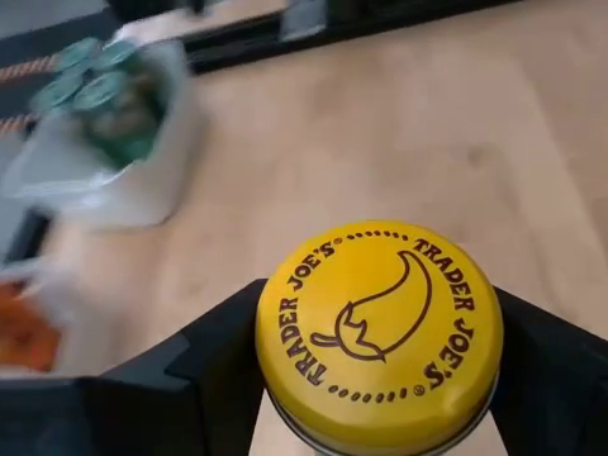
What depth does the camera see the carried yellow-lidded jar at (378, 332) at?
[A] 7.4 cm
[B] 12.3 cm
[A] 7.4 cm
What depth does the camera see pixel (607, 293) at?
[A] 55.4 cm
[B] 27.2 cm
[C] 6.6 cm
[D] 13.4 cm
[B] 27.2 cm
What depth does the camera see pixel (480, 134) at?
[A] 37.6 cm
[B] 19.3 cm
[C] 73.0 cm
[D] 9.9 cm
[A] 37.6 cm
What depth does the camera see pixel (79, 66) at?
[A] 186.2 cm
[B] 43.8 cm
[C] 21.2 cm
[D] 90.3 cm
[B] 43.8 cm
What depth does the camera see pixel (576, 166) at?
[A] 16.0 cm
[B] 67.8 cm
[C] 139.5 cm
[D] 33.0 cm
[D] 33.0 cm
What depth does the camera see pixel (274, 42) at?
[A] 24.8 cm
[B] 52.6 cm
[B] 52.6 cm
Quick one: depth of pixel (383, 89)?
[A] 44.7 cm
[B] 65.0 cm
[A] 44.7 cm
